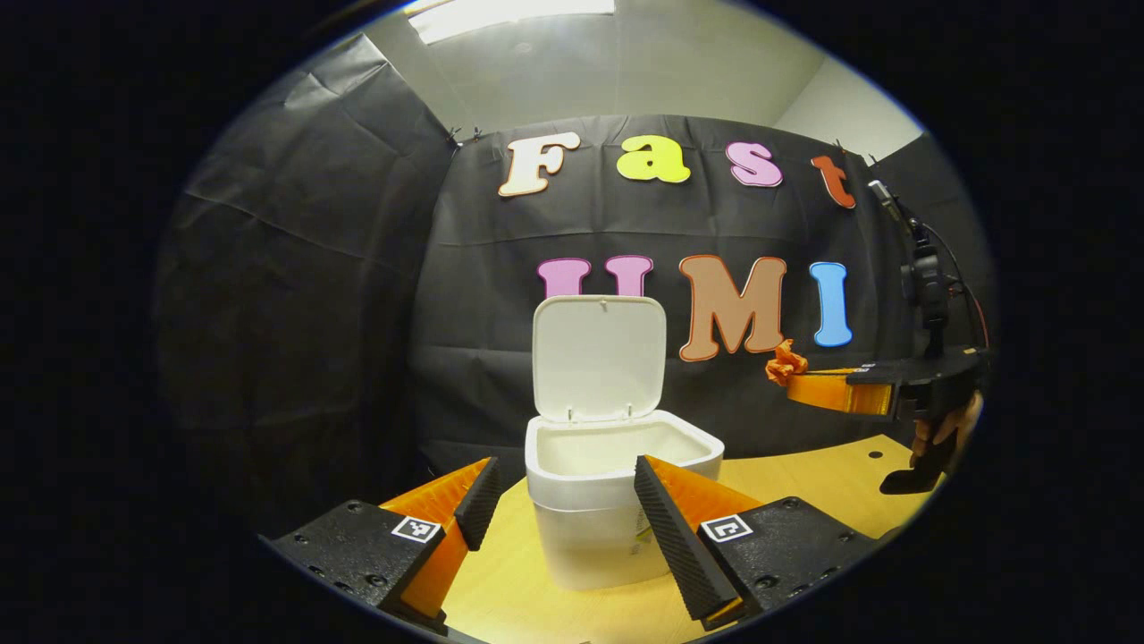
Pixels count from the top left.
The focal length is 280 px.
Prompt: Tell me if the white bin lid at pixel (597, 332) would slide into a 3.8 in opening without touching the sides. Format: JSON
Response: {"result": false}

Prompt: Guess how far the white bin lid at pixel (597, 332) is from the lens. [inches] Format: JSON
Response: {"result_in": 14.9}

